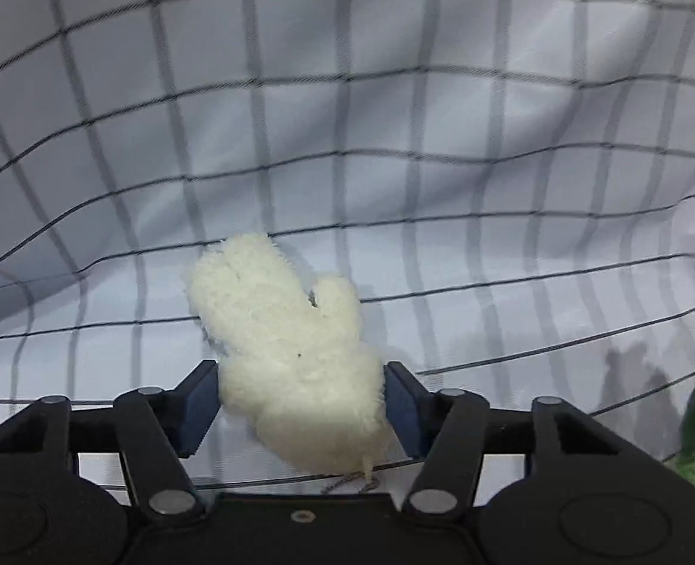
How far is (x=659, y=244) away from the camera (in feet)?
0.820

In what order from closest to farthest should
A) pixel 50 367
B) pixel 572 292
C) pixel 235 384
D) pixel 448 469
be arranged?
pixel 448 469 < pixel 235 384 < pixel 50 367 < pixel 572 292

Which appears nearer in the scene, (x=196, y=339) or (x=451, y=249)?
(x=196, y=339)

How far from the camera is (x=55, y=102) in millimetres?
150

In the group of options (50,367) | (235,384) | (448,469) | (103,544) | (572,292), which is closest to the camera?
(103,544)

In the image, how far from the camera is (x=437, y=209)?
24.3 centimetres

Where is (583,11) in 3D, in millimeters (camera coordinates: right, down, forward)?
(113, -122, 156)

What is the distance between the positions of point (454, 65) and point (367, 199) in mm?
84

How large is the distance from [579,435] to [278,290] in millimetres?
119

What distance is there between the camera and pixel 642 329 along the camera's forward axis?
230 millimetres

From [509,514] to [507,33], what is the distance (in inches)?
7.50

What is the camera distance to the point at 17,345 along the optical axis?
19.2 centimetres

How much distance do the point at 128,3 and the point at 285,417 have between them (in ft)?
0.566

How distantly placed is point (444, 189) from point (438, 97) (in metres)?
0.054

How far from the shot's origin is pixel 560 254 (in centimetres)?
25.1

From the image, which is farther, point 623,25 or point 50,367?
point 50,367

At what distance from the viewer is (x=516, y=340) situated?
225 millimetres

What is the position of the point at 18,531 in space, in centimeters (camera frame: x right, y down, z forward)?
(-4.5, 3.6, 4.2)

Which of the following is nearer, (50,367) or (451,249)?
(50,367)

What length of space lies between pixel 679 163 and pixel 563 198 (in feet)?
0.310

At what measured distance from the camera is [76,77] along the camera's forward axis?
5.85 inches

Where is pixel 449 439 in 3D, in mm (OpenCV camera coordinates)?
(21, 31, 82)

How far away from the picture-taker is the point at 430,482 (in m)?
0.067
